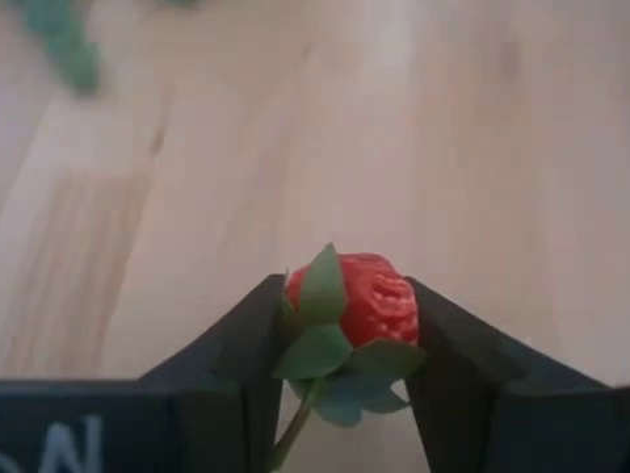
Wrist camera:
(1) the green leaves at pixel (320, 348) further than 3.1 cm from cam
(yes/no)
Solution: Yes
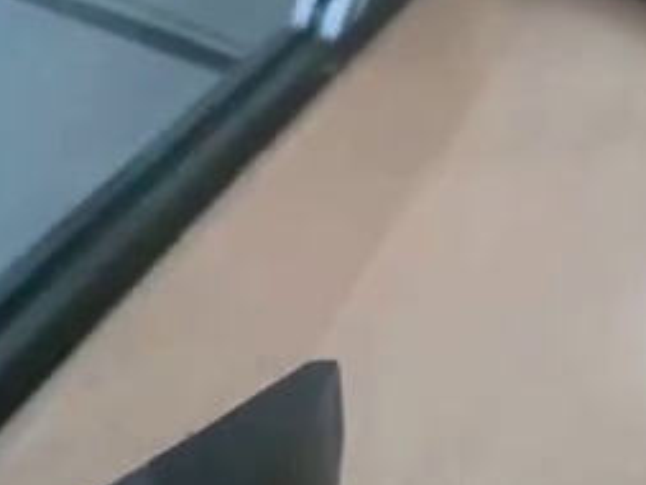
(2) the spot at pixel (269, 287) further than 15 cm from cam
(yes/no)
Solution: Yes
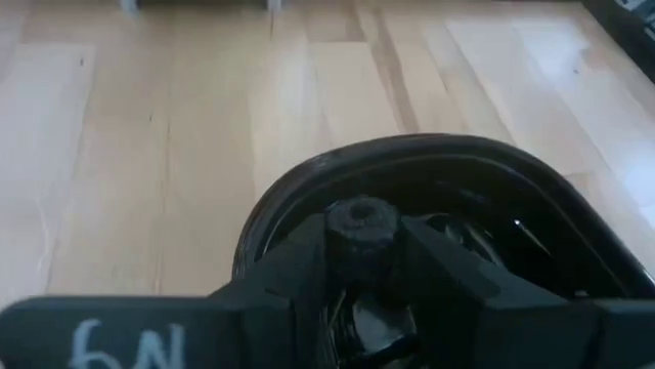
(3) the dark berry at pixel (360, 228) further than 8 cm from cam
(yes/no)
Solution: Yes
